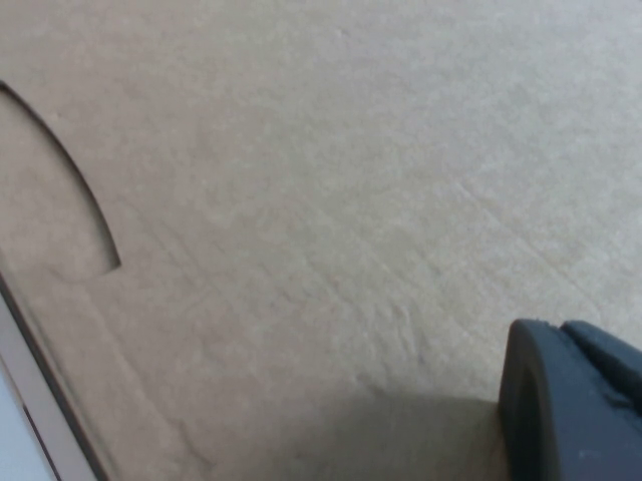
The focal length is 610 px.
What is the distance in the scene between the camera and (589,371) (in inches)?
3.84

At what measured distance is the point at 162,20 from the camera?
19.3cm

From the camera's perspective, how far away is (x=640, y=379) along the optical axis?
0.288ft

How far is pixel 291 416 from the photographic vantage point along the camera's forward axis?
119mm

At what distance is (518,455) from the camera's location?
106 mm

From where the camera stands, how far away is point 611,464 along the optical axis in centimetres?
7.3

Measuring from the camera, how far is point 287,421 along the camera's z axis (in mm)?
118

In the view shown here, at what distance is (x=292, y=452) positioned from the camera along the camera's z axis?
115 millimetres

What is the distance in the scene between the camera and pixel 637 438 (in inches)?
3.11
